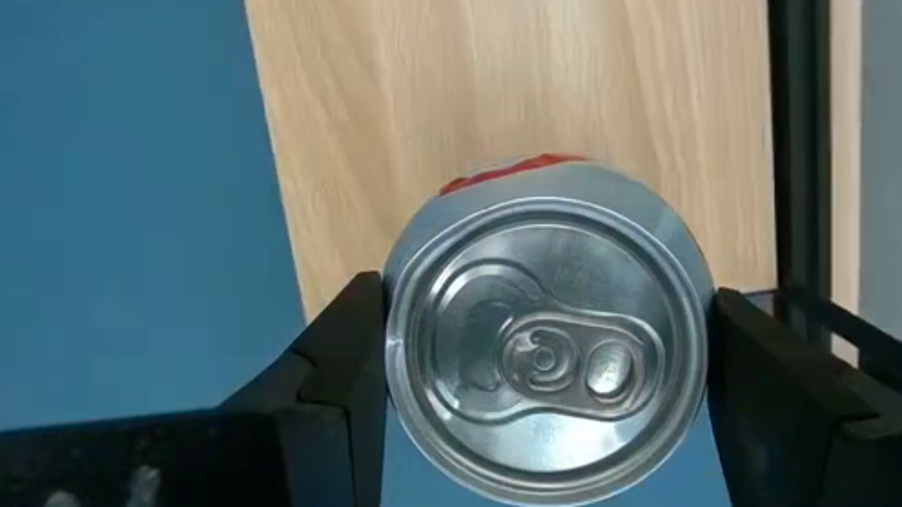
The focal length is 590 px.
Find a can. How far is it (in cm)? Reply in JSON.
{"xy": [547, 279], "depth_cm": 9.5}
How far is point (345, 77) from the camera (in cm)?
22.9
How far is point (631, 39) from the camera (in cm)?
23.3
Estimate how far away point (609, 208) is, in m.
0.095
